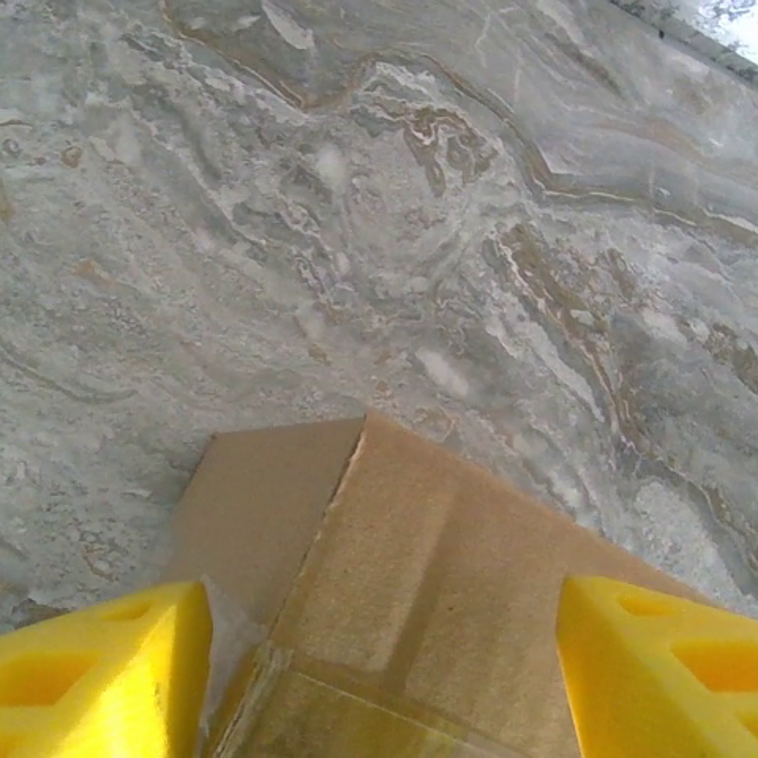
Distance of the box at pixel (390, 675) from the gripper fingertips?
A) 4.6 cm
B) 2.2 cm
B) 2.2 cm
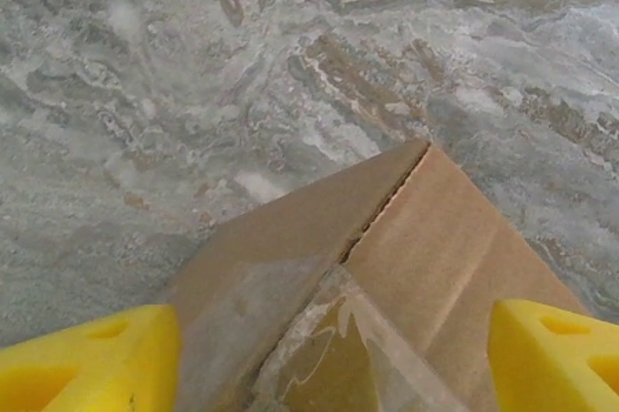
Distance of the box at pixel (334, 307) from the gripper fingertips (cm)?
1.4 cm
